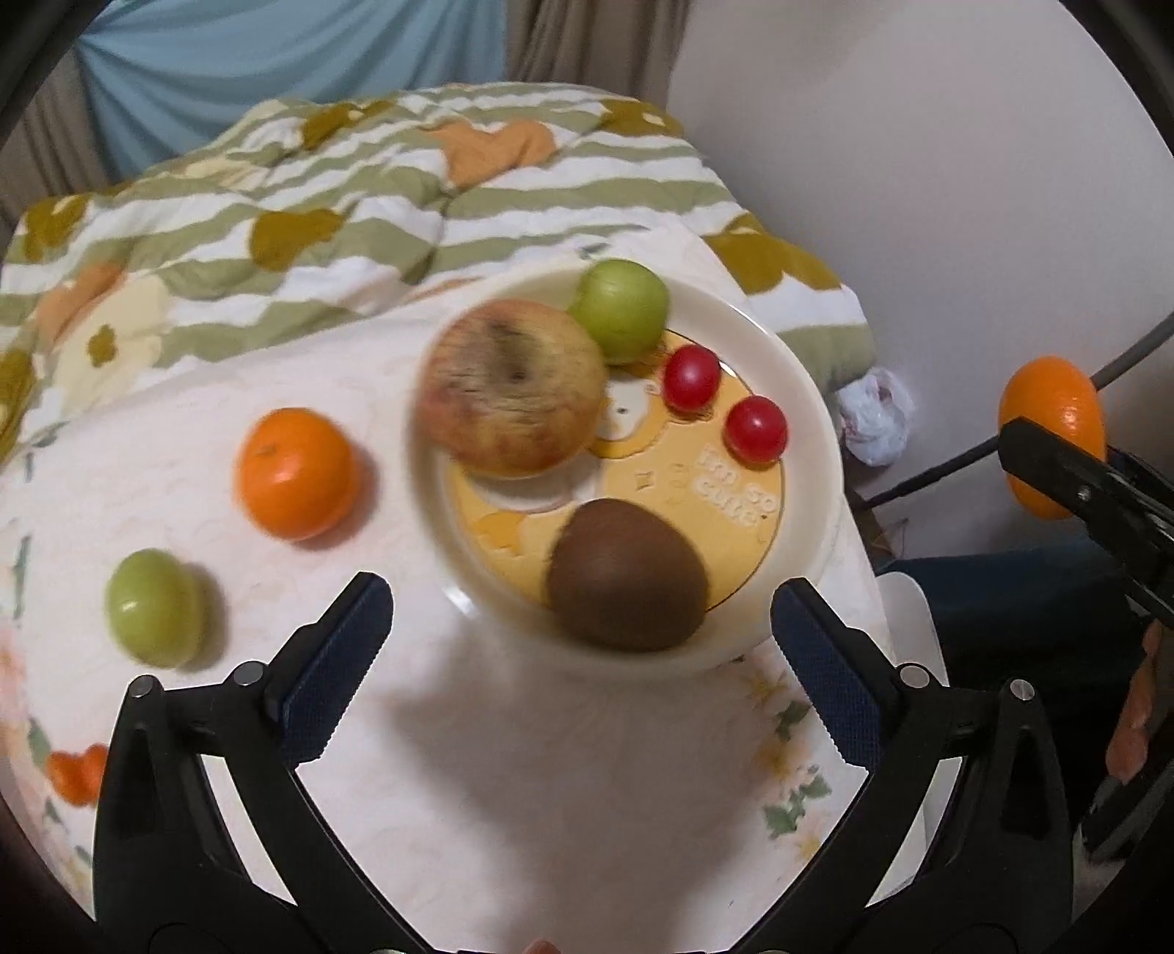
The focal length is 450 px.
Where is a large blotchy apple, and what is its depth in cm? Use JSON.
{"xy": [513, 388], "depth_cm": 15.2}
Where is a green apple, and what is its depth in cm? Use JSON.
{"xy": [624, 309], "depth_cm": 19.4}
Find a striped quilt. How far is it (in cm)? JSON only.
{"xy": [352, 191], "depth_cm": 55.5}
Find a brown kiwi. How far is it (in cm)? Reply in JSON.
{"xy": [628, 577], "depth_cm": 14.6}
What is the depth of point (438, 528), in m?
0.167
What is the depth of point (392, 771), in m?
0.138
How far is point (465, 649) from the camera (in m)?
0.168
